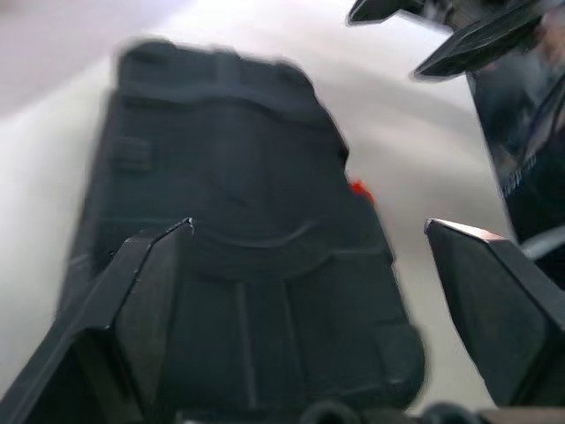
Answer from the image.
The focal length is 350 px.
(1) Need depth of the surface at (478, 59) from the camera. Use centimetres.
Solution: Around 16.3 centimetres.
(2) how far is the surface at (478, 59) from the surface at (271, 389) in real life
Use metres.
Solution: Around 0.171 metres.
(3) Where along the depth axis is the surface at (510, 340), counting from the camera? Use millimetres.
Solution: Around 67 millimetres.
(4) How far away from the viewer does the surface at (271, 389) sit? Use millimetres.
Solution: Around 123 millimetres.
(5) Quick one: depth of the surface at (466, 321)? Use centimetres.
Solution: Around 8.2 centimetres.
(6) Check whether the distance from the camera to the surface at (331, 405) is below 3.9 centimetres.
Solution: No.
